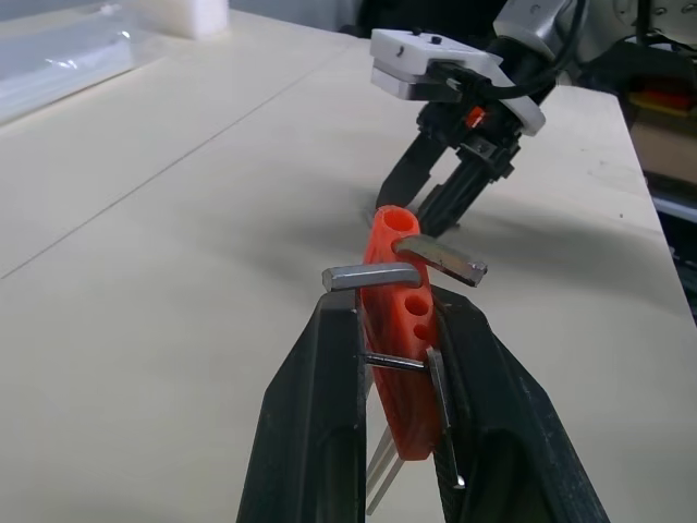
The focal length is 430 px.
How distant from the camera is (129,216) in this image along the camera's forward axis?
27.6cm

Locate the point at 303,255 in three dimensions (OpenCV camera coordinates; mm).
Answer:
(-29, -6, 263)

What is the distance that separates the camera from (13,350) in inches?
7.66

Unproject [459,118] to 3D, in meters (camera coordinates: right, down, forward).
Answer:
(0.061, -0.084, 0.242)

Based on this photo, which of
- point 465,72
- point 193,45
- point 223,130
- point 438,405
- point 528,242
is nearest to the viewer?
point 438,405

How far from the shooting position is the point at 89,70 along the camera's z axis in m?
0.404

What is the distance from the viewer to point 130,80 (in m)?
0.439

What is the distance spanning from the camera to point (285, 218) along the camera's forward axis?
291 millimetres

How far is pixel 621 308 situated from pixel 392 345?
244 millimetres

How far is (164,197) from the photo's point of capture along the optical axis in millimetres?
296

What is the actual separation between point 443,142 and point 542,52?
0.233ft

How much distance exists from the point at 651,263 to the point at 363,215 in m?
0.211

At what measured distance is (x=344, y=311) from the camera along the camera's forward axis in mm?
77

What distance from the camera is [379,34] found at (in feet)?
0.750

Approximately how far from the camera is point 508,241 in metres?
0.300

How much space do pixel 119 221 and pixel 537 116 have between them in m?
0.261

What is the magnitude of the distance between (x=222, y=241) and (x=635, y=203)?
35.0 centimetres

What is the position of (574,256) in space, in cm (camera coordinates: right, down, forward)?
(15.7, -0.6, 30.0)

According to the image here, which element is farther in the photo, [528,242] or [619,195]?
[619,195]

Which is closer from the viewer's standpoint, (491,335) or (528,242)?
(491,335)

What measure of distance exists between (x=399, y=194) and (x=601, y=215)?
0.185 meters

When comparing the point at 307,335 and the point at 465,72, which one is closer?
the point at 307,335

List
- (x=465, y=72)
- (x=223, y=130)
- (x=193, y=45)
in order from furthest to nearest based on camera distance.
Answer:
(x=193, y=45)
(x=223, y=130)
(x=465, y=72)
